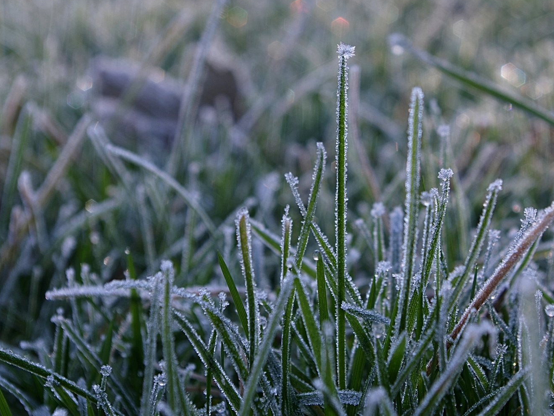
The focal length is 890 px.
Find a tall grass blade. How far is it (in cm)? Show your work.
Location: (342, 205)
Edge pixels: (339, 388), (342, 45)
Span in the image = √((342 - 339)² + (388 - 45)²) = 343 px
Physical span ≈ 6.1 cm
Distance from the camera = focal length · physical span / span in the image = 890 · 6.1 / 343 = 15.8 cm
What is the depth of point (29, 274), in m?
0.232
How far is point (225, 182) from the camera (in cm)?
26.0
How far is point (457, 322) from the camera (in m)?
0.171
